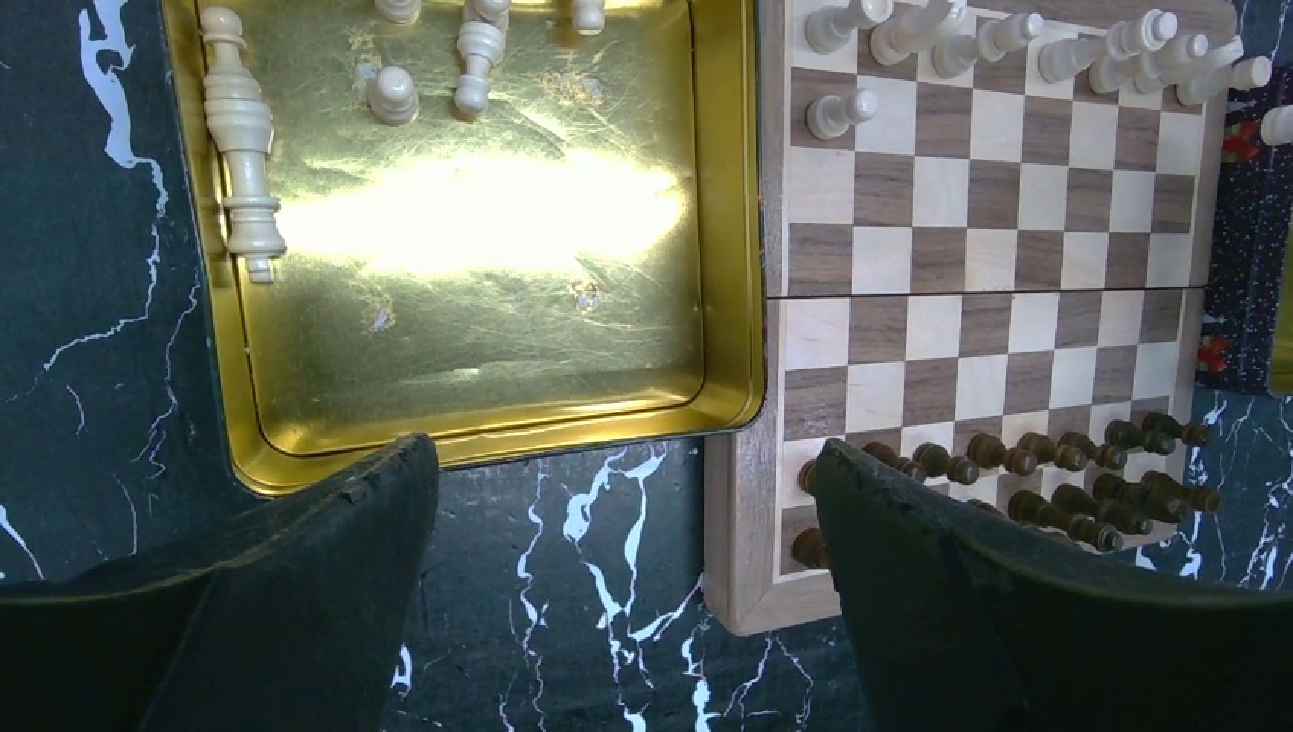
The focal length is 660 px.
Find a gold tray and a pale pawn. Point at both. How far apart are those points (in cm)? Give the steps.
Gold tray: at (510, 308), depth ~ 24.7 cm
Pale pawn: at (837, 113), depth ~ 24.5 cm
Difference in the image plane ~ 14.3 cm
Depth difference = 24.7 - 24.5 = 0.2 cm
Straight-line distance = sqrt(difference in the image plane**2 + depth difference**2) = sqrt(14.3**2 + 0.2**2) = 14.3 cm
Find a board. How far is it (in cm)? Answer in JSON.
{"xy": [990, 237], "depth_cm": 29.6}
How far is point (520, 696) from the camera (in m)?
0.275
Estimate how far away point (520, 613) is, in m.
0.270
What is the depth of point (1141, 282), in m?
0.334
